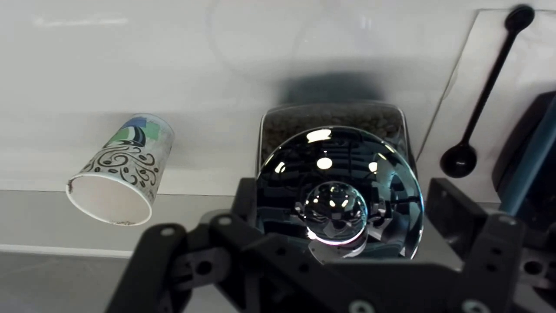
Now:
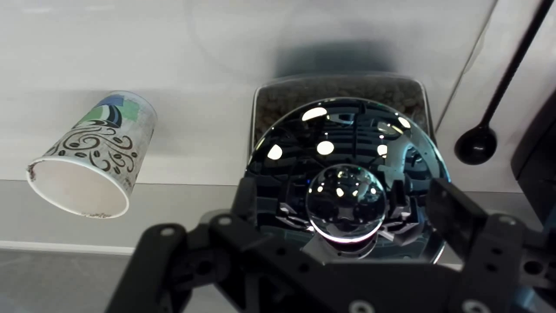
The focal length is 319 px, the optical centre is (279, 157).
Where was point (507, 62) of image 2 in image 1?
[479, 90]
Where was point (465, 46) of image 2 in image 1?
[443, 77]
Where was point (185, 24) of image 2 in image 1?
[202, 59]
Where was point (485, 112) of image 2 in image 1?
[465, 131]
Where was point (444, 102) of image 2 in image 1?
[428, 123]
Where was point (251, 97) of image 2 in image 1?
[258, 122]
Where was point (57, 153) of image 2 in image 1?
[93, 169]
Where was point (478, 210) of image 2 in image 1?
on the gripper
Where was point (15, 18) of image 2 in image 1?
[57, 54]
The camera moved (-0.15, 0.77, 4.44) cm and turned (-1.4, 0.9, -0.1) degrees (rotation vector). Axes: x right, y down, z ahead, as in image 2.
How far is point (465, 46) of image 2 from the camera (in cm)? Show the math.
Same point in image 1: (443, 77)
Lens distortion: small
Corrected for the turn = (443, 77) rotated by (1.4, -0.9, 0.1) degrees = (438, 70)
Disparity in x = 438 - 465 = -27 px
Pixels from centre = 438 - 279 = 159 px
Depth = (focal length * move right - pixels from centre * move ahead) / disparity = (319 * (-0.15) - 159 * 4.44) / (-27) = (-47.85 - 705.96) / (-27) = -753.81 / (-27) = 27.9 cm
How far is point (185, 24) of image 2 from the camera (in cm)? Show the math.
Same point in image 1: (202, 59)
Lens distortion: small
Corrected for the turn = (202, 59) rotated by (1.4, -0.9, 0.1) degrees = (196, 50)
Disparity in y = 50 - 24 = 26 px
Pixels from centre = 50 - 157 = -107 px
Depth = (focal length * move down - pixels from centre * move ahead) / disparity = (319 * 0.77 - (-107) * 4.44) / 26 = (245.63 - (-475.08)) / 26 = 720.71 / 26 = 27.7 cm
